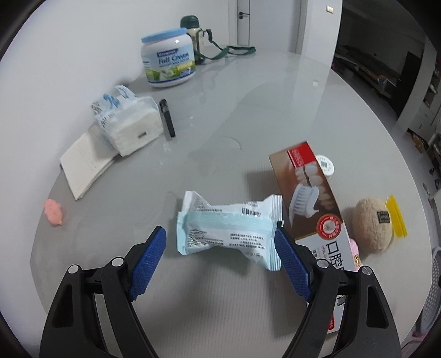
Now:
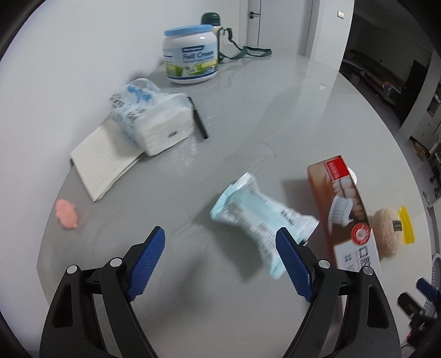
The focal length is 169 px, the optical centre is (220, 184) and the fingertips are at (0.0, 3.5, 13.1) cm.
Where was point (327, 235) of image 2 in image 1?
[288, 227]
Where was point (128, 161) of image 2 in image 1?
[105, 163]
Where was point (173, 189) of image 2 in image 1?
[142, 185]
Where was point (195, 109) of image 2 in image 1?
[168, 110]
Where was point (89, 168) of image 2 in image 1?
[74, 171]
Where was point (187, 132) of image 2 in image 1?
[157, 132]
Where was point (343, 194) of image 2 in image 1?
[307, 182]
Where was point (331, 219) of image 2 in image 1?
[292, 210]
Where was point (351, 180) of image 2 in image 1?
[319, 167]
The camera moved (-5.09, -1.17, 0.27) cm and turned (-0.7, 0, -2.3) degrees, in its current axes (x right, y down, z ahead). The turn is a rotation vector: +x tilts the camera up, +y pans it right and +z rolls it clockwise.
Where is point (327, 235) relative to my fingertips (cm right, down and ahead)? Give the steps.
Match in image 1: (288, 227)
Lens distortion: too large to triangulate
Estimated depth ≈ 15.6 cm
Right of the camera ≈ 11.9 cm
Down from the camera ≈ 5.6 cm
From the fingertips = (right, down, depth) − fingertips = (11.9, 5.6, 15.6) − (0.0, 3.5, 13.1) = (11.9, 2.1, 2.5) cm
Between the fingers? no
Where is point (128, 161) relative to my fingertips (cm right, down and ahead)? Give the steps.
Match in image 1: (105, 163)
Lens distortion: too large to triangulate
Estimated depth ≈ 23.5 cm
Right of the camera ≈ -14.4 cm
Down from the camera ≈ -3.6 cm
From the fingertips = (right, down, depth) − fingertips = (-14.4, -3.6, 23.5) − (0.0, 3.5, 13.1) = (-14.4, -7.1, 10.4) cm
Between the fingers? no
